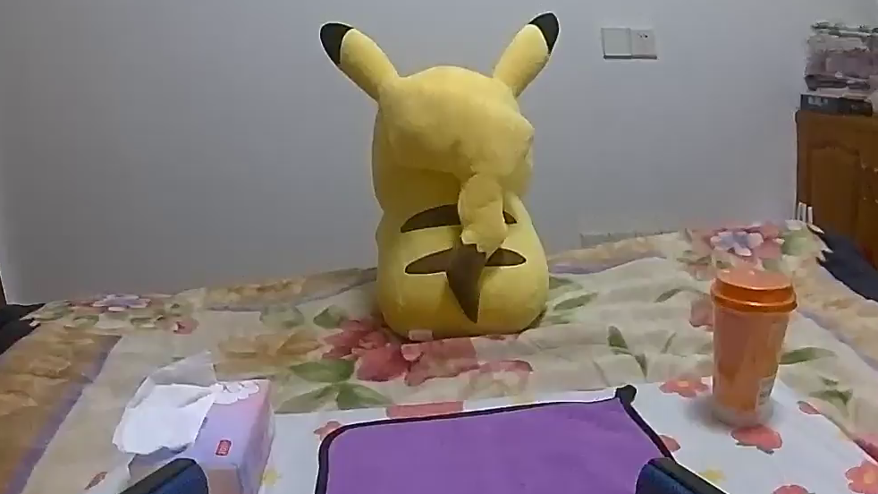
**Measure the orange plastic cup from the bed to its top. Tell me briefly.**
As it sits, the orange plastic cup is 139mm tall.

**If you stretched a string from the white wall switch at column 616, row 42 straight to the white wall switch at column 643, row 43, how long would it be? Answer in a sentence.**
From the white wall switch at column 616, row 42 to the white wall switch at column 643, row 43 it is 86mm.

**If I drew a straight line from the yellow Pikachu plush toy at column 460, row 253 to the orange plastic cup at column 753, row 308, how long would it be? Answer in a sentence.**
The orange plastic cup at column 753, row 308 lies at a distance from the yellow Pikachu plush toy at column 460, row 253 of about 380mm.

